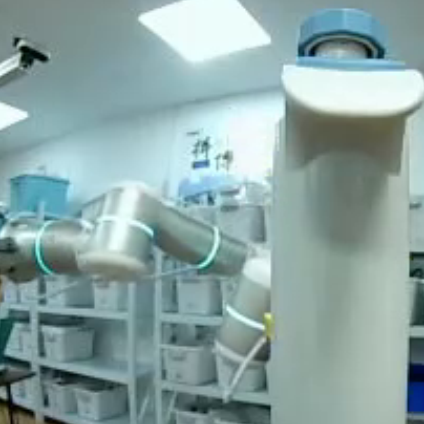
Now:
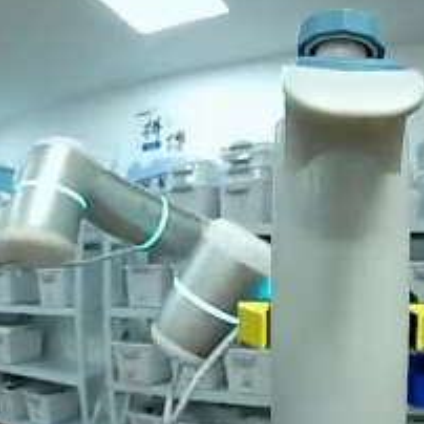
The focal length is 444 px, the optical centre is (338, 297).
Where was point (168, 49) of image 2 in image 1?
[215, 74]
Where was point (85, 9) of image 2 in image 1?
[135, 37]
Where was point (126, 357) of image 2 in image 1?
[174, 359]
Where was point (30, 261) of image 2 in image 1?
[110, 277]
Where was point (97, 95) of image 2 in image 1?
[148, 114]
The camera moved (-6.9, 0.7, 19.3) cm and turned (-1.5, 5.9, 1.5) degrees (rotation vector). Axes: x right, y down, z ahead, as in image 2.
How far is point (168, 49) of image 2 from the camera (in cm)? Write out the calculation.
Same point in image 1: (215, 74)
Lens distortion: too large to triangulate
Estimated depth ≈ 245.6 cm
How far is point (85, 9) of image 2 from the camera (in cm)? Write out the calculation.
Same point in image 1: (135, 37)
Lens distortion: too large to triangulate
Estimated depth ≈ 183.5 cm
